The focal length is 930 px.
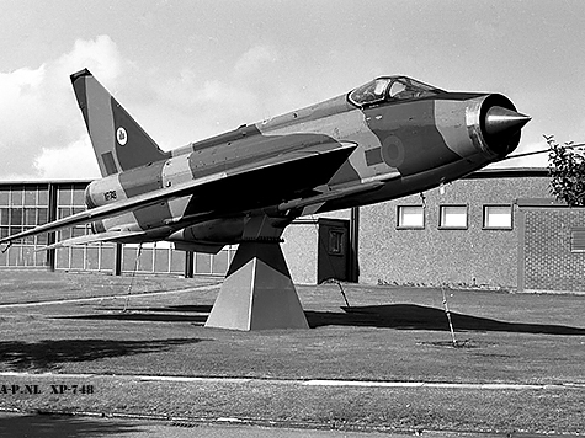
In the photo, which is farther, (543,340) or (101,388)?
(543,340)

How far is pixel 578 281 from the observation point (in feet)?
150

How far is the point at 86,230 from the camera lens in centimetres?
5963

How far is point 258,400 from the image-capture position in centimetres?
1354

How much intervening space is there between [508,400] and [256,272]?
12093 mm

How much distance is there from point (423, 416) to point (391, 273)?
41013 mm

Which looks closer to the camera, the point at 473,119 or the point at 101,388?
the point at 101,388

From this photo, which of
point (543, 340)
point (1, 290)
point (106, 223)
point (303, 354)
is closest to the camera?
point (303, 354)

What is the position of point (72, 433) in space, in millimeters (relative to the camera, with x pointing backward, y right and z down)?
(-11564, -2754, 2685)

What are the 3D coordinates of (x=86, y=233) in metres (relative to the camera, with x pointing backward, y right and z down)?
(-59.38, -13.19, 0.91)

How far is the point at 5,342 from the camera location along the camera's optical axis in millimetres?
20445

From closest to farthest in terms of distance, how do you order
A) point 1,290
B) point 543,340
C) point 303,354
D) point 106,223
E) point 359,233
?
point 303,354, point 543,340, point 106,223, point 1,290, point 359,233

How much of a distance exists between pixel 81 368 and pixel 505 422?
818cm

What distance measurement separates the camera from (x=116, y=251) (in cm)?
6025

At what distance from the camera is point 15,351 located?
1906 cm

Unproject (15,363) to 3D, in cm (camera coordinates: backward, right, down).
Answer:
(-1765, -529, 276)

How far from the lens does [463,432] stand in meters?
11.7

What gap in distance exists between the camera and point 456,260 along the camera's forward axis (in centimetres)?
5107

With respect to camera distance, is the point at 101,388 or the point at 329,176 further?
the point at 329,176

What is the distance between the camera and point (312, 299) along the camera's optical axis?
4070 centimetres

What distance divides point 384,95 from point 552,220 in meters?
26.3

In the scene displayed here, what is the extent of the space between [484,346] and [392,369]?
203 inches

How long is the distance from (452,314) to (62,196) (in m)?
35.8
